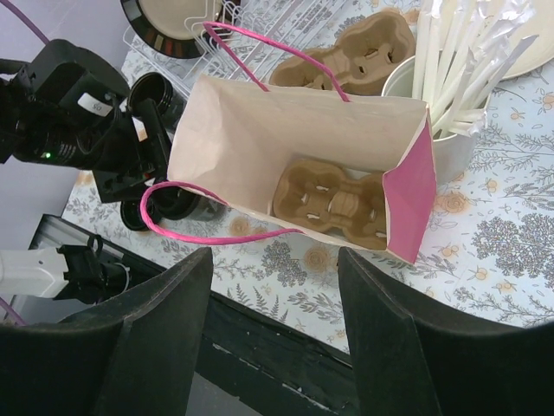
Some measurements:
Estimate how far from the lens the cardboard cup carrier located at <333, 204> is. [millimetres] Number only.
=> 484
What depth would a depth sensor at the camera report for point <228, 81>, in millimetres? Number only.
=> 313
Figure out the depth difference between point <144, 87> and the closer point <25, 138>
[millimetres] Number only.
=> 305
what is the distance from camera to point <141, 224> minus the distance to point <179, 390>
[millimetres] Number only.
=> 540
Guess how far point <510, 213> is from the lens. [millimetres] Number only.
=> 427
